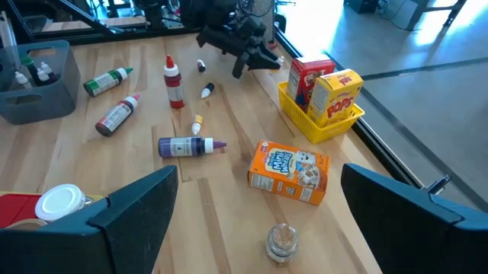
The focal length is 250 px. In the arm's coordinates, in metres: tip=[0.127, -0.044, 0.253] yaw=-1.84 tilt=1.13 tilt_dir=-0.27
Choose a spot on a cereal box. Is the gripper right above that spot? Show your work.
Cereal box: at (288, 170)
Spot straight below the gripper: below the picture
Offset right in the picture ≈ 0.060 m
Offset up in the picture ≈ 0.167 m
Picture right, in the arm's axes = (cos(yaw), sin(yaw)) = (cos(-1.84), sin(-1.84)) = (-0.266, -0.964)
Picture up, in the arm's axes = (-sin(yaw), cos(yaw)) = (0.964, -0.266)
Move = offset right × picture right + offset up × picture up = 0.060 × (-0.266, -0.964) + 0.167 × (0.964, -0.266) = (0.145, -0.102) m
Target = tip + move = (0.127, -0.044) + (0.145, -0.102) = (0.272, -0.146) m
Distance to move = √(0.145² + (-0.102)²) = 0.177 m
Lined up (within 0.02 m)? 0.177 ≥ 0.02, so no
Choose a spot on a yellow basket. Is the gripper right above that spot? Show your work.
Yellow basket: at (317, 133)
Spot straight below the gripper: below the picture
Offset right in the picture ≈ 0.126 m
Offset up in the picture ≈ 0.257 m
Picture right, in the arm's axes = (cos(yaw), sin(yaw)) = (cos(-1.84), sin(-1.84)) = (-0.266, -0.964)
Picture up, in the arm's axes = (-sin(yaw), cos(yaw)) = (0.964, -0.266)
Move = offset right × picture right + offset up × picture up = 0.126 × (-0.266, -0.964) + 0.257 × (0.964, -0.266) = (0.214, -0.190) m
Target = tip + move = (0.127, -0.044) + (0.214, -0.190) = (0.341, -0.234) m
Distance to move = √(0.214² + (-0.190)²) = 0.286 m
Lined up (within 0.02 m)? 0.286 ≥ 0.02, so no
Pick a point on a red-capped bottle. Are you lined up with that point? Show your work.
Red-capped bottle: at (171, 72)
Spot straight below the gripper: below the picture
Offset right in the picture ≈ -0.151 m
Offset up in the picture ≈ 0.365 m
Picture right, in the arm's axes = (cos(yaw), sin(yaw)) = (cos(-1.84), sin(-1.84)) = (-0.266, -0.964)
Picture up, in the arm's axes = (-sin(yaw), cos(yaw)) = (0.964, -0.266)
Move = offset right × picture right + offset up × picture up = -0.151 × (-0.266, -0.964) + 0.365 × (0.964, -0.266) = (0.392, 0.048) m
Target = tip + move = (0.127, -0.044) + (0.392, 0.048) = (0.519, 0.004) m
Distance to move = √(0.392² + 0.048²) = 0.395 m
Lined up (within 0.02 m)? 0.395 ≥ 0.02, so no
